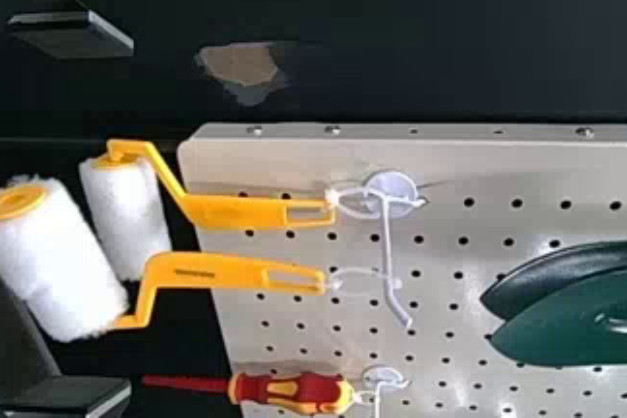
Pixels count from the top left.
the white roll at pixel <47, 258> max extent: 0.083 m
